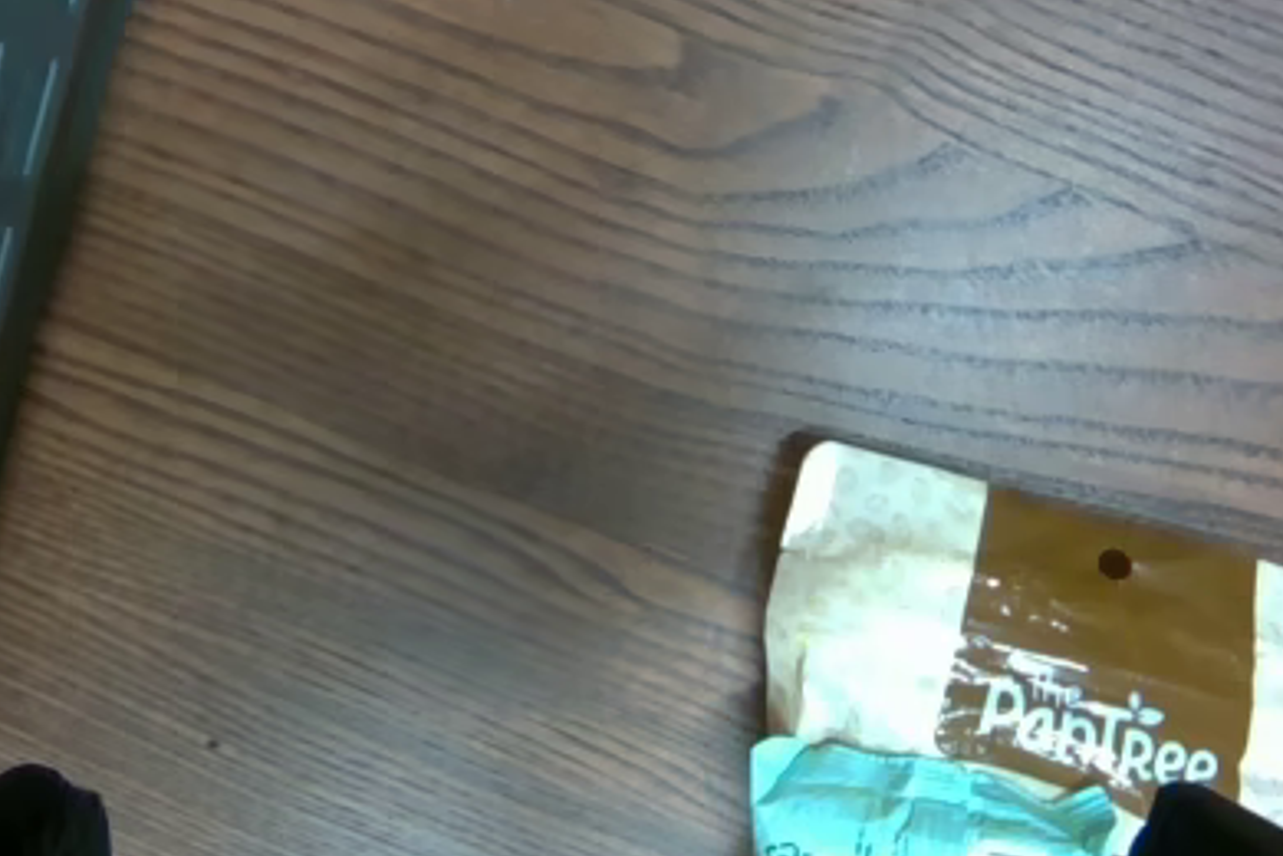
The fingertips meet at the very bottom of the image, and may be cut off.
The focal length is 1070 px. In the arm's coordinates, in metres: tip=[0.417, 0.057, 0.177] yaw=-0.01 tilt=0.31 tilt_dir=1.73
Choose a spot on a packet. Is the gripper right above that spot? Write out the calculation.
Packet: pixel (1011, 633)
Spot straight below the gripper: (637, 478)
Error right in the image ≈ 0.086 m
Error up in the image ≈ -0.028 m
Image right, in the arm's axes = (cos(yaw), sin(yaw)) = (cos(-0.01), sin(-0.01)) = (1.000, -0.010)
Image up, in the arm's axes = (-sin(yaw), cos(yaw)) = (0.010, 1.000)
Move = error right × image right + error up × image up = 0.086 × (1.000, -0.010) + (-0.028) × (0.010, 1.000) = (0.086, -0.029) m
Target = tip + move = (0.417, 0.057) + (0.086, -0.029) = (0.503, 0.028) m
Length of the move = √(0.086² + (-0.029)²) = 0.091 m
Lined up (within 0.02 m)? 0.091 ≥ 0.02, so no
